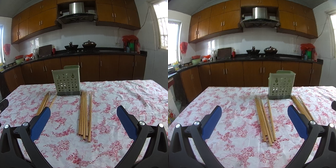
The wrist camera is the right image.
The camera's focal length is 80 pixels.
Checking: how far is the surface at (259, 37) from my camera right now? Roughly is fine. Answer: Close to 6 ft.
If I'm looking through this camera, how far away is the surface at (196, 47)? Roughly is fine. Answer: 6 ft or so.
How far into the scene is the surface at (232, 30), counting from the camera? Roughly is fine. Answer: Estimated at 5 ft.
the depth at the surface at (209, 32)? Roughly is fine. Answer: Roughly 5 ft.
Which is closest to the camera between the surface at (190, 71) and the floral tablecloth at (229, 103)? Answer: Going with the floral tablecloth at (229, 103).
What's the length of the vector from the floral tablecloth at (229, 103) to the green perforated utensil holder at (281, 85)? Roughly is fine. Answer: Best guess: 1 ft.
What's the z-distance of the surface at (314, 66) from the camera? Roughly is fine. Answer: 5 ft, roughly.
